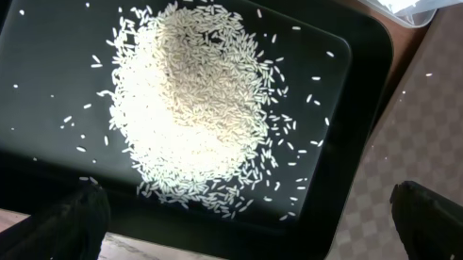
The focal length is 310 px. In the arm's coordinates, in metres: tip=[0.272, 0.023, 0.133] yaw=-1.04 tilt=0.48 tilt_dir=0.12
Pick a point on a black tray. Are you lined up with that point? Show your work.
Black tray: at (12, 188)
Going straight down, the gripper lands at: (209, 132)
Error right in the picture ≈ -0.128 m
Error up in the picture ≈ -0.033 m
Picture right, in the arm's axes = (cos(yaw), sin(yaw)) = (cos(-1.04), sin(-1.04)) = (0.506, -0.862)
Picture up, in the arm's axes = (-sin(yaw), cos(yaw)) = (0.862, 0.506)
Move = error right · picture right + error up · picture up = -0.128 · (0.506, -0.862) + (-0.033) · (0.862, 0.506) = (-0.093, 0.094) m
Target = tip + move = (0.272, 0.023) + (-0.093, 0.094) = (0.179, 0.117) m
Length of the move = √((-0.093)² + 0.094²) = 0.132 m
Lined up (within 0.02 m)? 0.132 ≥ 0.02, so no
